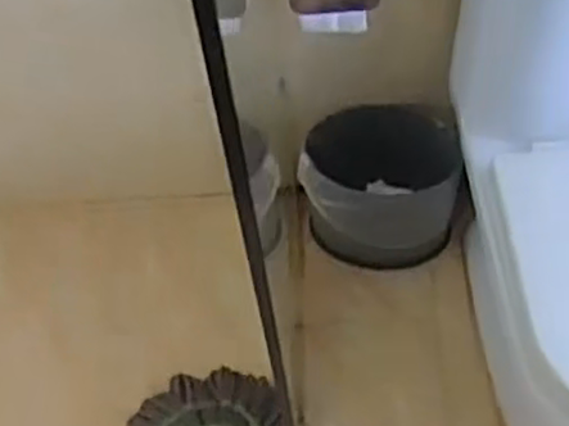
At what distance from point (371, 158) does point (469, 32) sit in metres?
0.433

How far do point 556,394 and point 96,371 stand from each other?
0.848 m

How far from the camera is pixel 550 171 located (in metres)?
1.224

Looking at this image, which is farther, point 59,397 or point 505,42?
point 59,397

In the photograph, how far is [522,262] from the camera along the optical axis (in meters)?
1.140

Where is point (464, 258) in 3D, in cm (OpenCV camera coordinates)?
(35.7, 9.1, 168.9)

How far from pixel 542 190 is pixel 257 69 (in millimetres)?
513

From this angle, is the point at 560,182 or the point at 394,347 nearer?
the point at 560,182

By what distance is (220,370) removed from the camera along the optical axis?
1.563 metres

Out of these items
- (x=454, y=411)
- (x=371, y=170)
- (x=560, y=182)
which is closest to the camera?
(x=560, y=182)

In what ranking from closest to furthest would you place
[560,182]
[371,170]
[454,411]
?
1. [560,182]
2. [454,411]
3. [371,170]

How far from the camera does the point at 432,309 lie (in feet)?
5.482

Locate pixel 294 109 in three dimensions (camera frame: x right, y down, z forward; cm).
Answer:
(1.9, -18.3, 151.7)

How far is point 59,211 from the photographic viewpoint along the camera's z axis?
167.3 cm

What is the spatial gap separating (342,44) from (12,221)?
0.736 meters

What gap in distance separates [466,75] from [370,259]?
0.458 meters

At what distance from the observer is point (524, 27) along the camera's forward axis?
1221 mm

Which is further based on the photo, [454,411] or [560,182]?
[454,411]

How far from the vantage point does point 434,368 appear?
160.5cm

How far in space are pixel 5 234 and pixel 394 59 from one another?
82.7cm

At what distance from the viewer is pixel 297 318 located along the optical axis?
1.656 metres

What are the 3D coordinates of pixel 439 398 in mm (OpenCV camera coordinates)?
(284, 338, 1556)

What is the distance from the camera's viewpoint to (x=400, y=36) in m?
1.391
